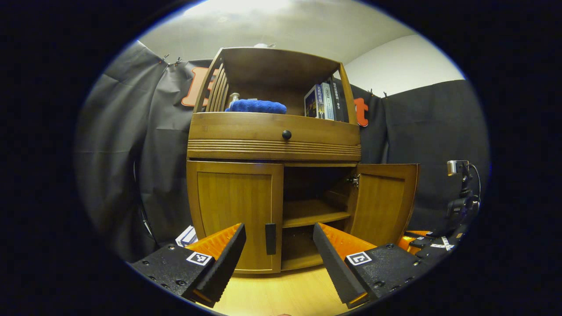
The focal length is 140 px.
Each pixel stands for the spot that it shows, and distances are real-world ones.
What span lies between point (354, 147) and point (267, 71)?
1.888 feet

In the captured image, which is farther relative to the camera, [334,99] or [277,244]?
[334,99]

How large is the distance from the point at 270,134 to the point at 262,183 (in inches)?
5.79

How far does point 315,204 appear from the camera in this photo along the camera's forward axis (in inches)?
23.34

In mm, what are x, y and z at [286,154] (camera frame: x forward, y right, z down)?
(367, 13, -16)

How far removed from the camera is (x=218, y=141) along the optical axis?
1.099 feet

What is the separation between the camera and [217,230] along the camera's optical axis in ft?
1.097

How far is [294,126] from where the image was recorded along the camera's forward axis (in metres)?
0.378

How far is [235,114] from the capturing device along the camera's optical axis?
0.347 meters

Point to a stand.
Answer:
(462, 165)

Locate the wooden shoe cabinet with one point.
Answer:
(272, 136)

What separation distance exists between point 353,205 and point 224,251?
462 millimetres

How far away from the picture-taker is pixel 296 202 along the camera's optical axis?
63.7 cm

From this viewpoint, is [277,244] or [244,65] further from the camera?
[244,65]

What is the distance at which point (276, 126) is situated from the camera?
36.7cm

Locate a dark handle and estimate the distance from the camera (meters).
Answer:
(270, 238), 0.344 meters

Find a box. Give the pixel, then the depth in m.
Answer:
(186, 236), 0.375 m

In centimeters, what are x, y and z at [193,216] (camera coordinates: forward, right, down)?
(31.6, -25.1, 18.6)

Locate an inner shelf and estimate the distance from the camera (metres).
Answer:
(309, 213), 0.490 metres

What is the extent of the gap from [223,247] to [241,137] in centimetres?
30.3

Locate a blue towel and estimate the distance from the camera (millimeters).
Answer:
(254,106), 376 millimeters

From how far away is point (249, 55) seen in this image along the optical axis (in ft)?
1.468
